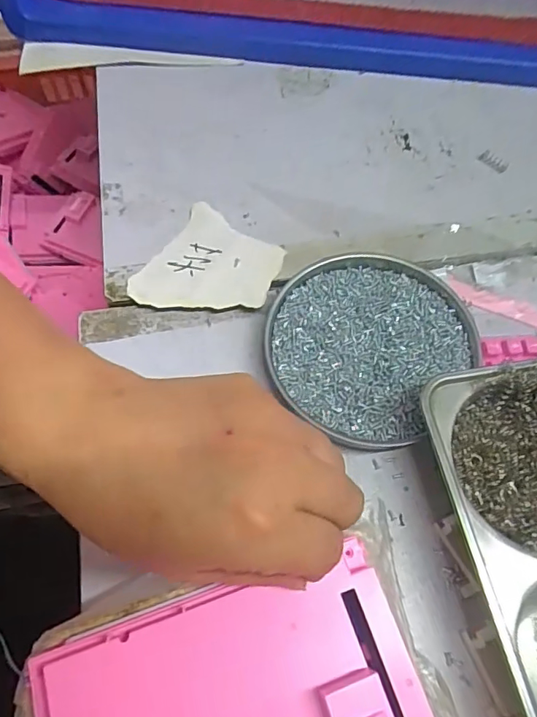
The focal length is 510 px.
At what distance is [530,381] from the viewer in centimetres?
30.0

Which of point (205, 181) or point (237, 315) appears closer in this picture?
point (237, 315)

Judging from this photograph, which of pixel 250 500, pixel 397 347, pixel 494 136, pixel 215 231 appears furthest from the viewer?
pixel 494 136

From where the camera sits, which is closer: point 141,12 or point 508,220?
point 508,220

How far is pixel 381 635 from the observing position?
229 millimetres

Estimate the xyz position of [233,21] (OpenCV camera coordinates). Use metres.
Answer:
(-0.032, -0.314, 0.477)

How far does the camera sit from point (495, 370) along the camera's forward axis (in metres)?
0.30

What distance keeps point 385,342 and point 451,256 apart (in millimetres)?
94

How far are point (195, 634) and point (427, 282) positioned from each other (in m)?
0.26

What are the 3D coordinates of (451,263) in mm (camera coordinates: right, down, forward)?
(137, -71, 382)

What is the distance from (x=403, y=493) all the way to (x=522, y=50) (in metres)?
0.42

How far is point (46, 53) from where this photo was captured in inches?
19.38

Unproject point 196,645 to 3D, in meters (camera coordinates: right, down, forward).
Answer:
(-0.031, 0.126, 0.224)

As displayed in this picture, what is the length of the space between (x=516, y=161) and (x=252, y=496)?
0.39 metres

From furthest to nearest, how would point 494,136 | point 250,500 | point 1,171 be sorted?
point 1,171, point 494,136, point 250,500

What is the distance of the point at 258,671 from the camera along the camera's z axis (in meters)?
0.22

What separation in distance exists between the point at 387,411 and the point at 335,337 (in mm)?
62

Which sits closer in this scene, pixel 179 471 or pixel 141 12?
pixel 179 471

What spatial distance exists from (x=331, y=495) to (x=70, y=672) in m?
0.14

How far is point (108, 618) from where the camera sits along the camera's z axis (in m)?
0.24

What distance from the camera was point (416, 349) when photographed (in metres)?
0.34

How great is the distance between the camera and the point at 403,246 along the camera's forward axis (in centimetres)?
38.3

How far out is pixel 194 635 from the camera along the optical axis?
225 mm
